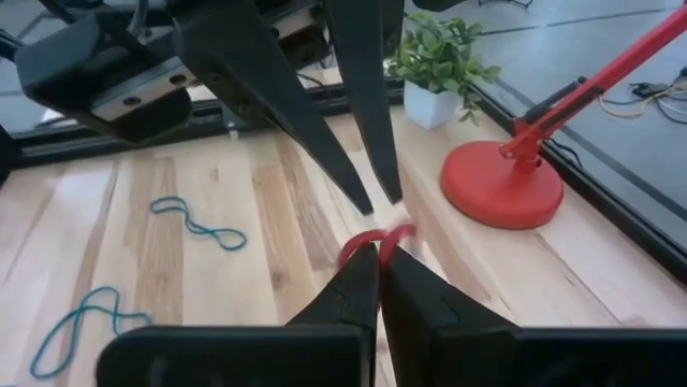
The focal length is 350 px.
The surface at 463,102 appears at a camera distance of 0.53m.
Looking through the camera, the surface at 352,320 is about 0.06m away.
Relative to the camera, the surface at 547,205 sits at a depth of 0.40m.
Relative to the camera, the surface at 435,301 sits at a depth of 0.07m.
Along the camera's viewing axis, the surface at 245,194 is 0.45m out.
Between the surface at 92,169 and the surface at 623,22, the nearer to the camera turns out to be the surface at 92,169.
Between the surface at 92,169 and the surface at 547,205, the distance is 0.60m.
